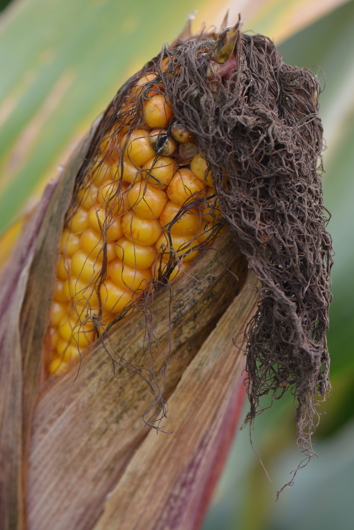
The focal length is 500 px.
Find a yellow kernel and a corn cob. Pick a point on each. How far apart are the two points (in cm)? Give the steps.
Yellow kernel: at (129, 275), depth: about 11.0 cm
Corn cob: at (130, 224), depth: about 10.7 cm
Offset across the image: about 1.1 cm
Depth offset = 11.0 - 10.7 = 0.3 cm
Total distance = sqrt(offset across the image^2 + depth offset^2) = sqrt(1.1^2 + 0.3^2) = 1.1 cm
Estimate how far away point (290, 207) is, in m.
0.102
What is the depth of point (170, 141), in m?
0.104
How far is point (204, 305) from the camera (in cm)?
11.1
